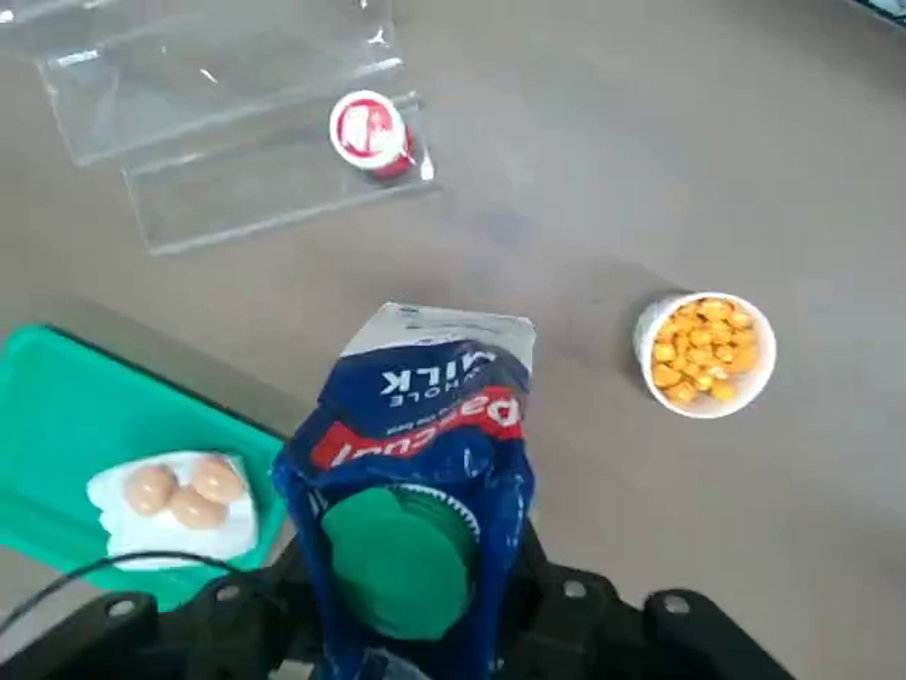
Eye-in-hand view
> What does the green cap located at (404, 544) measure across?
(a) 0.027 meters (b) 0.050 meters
(a)
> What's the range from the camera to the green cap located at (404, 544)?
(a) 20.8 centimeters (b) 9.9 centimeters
(b)
